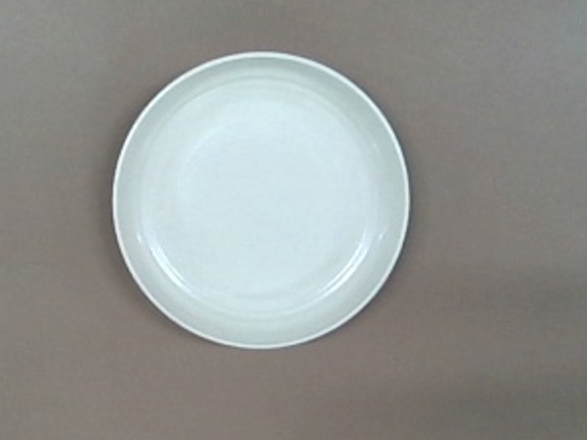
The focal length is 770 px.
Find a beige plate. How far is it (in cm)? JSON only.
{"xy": [258, 199], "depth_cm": 53.2}
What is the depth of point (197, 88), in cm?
50.3
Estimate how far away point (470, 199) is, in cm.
53.7
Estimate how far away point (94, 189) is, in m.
0.53
